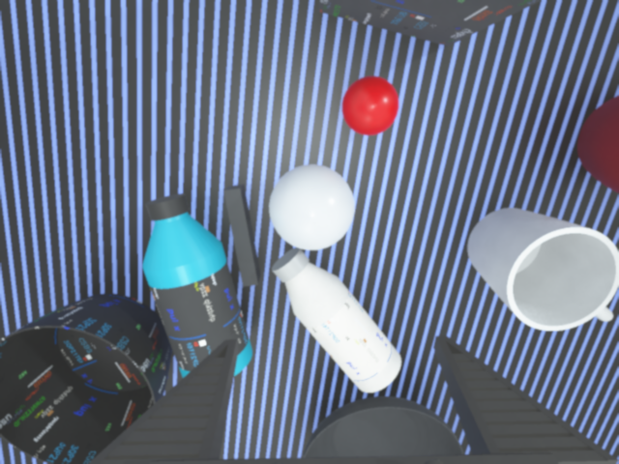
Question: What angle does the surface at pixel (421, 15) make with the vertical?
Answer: about 0 deg

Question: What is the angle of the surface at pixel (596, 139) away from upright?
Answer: about 11 deg

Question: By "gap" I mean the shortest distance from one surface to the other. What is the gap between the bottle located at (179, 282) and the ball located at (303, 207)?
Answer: about 4.8 cm

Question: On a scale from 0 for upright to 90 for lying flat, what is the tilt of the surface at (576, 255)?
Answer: about 4 deg

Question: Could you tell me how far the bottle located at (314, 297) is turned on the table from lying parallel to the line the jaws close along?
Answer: about 54 deg

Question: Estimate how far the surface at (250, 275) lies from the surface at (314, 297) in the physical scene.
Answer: about 6.2 cm

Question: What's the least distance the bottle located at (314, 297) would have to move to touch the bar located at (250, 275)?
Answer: about 1.5 cm

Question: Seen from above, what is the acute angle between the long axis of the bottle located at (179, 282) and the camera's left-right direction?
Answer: about 79 deg

